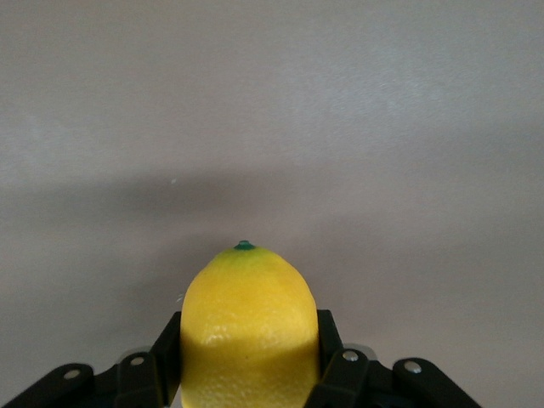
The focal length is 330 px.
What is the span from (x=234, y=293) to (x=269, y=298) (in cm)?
1.3

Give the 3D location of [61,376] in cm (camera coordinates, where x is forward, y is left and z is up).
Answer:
(10.2, 6.6, -5.3)

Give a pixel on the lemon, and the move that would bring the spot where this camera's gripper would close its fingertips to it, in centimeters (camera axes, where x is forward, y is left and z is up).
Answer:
(249, 336), offset (-5.3, -0.2, 1.5)

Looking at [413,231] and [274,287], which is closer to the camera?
[274,287]

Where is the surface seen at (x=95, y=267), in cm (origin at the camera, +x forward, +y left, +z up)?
(22.5, 12.3, -4.3)

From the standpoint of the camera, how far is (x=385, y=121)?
210mm

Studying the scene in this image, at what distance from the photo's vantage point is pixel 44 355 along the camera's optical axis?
0.24 m

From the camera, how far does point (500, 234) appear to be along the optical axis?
224mm

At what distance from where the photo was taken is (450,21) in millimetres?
200

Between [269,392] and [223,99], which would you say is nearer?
[269,392]

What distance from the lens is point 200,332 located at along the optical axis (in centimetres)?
11.7

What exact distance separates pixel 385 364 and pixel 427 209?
11.8 cm

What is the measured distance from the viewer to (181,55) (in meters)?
0.20

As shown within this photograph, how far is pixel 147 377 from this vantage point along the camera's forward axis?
10.3 cm

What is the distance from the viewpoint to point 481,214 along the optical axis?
22.1 cm

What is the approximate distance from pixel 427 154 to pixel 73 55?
0.23m

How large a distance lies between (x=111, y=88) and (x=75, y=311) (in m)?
0.15

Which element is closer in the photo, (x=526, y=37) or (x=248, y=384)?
(x=248, y=384)
